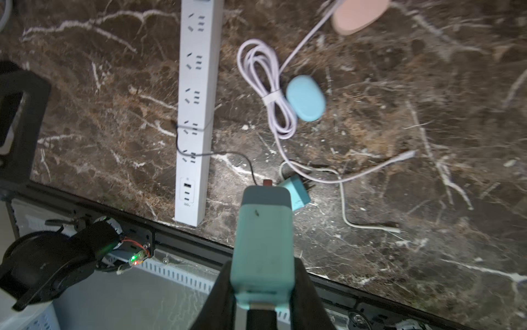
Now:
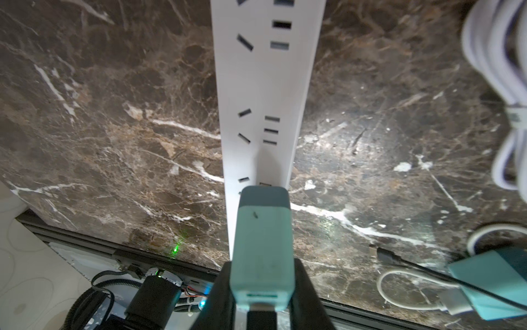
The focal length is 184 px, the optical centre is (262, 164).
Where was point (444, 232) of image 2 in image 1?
[270, 168]
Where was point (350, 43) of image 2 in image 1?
[218, 73]
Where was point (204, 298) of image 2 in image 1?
[136, 254]
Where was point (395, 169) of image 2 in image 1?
[242, 128]
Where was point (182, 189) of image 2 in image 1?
[145, 139]
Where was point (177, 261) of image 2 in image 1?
[124, 213]
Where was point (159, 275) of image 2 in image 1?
[105, 220]
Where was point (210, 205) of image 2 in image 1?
[158, 152]
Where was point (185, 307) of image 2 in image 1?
[116, 266]
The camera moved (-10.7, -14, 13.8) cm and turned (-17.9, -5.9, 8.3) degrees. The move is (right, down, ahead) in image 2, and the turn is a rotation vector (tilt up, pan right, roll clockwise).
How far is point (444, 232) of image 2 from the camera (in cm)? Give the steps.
Same point in image 1: (270, 168)
Lens distortion: small
With the camera's turn undone = (270, 168) rotated by (17.9, 5.9, -8.3) degrees = (286, 106)
Disparity in x = 286 - 444 = -158 px
Pixels from centre = 286 - 262 = 24 px
Depth = (focal length · move right - pixels from centre · move ahead) / disparity = (184 · (-10.7) - 24 · 13.8) / (-158) = (-1968.8 - 331.2) / (-158) = -2300 / (-158) = 14.6 cm
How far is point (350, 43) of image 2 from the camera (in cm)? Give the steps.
Same point in image 1: (218, 73)
Lens distortion: small, but non-square pixels can throw off triangulation
Depth by eye ≈ 9.2 cm
